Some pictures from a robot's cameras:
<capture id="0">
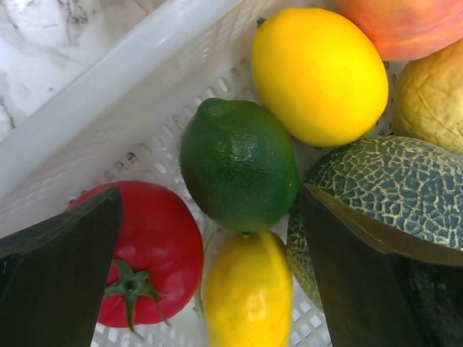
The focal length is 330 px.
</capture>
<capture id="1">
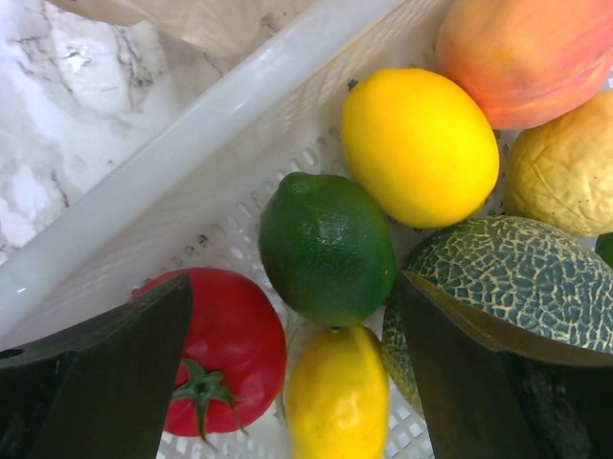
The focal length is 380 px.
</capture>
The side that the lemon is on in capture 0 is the right.
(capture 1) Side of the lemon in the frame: right.
